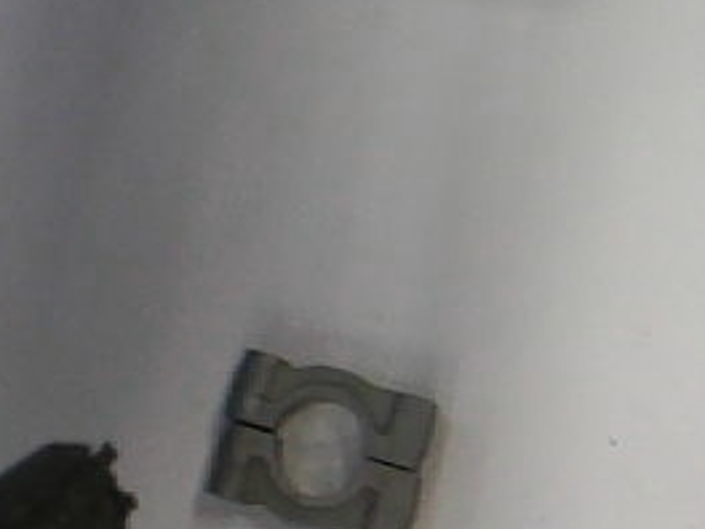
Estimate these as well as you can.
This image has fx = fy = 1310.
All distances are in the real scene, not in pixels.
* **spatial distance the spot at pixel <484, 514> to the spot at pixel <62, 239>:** 13.8 centimetres
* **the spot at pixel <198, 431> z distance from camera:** 35.4 centimetres
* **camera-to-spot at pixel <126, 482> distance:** 35.2 centimetres
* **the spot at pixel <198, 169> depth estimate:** 37.5 centimetres
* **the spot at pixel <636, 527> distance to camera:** 33.2 centimetres
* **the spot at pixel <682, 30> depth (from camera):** 36.9 centimetres
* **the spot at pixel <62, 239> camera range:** 37.4 centimetres
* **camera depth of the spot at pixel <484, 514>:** 33.8 centimetres
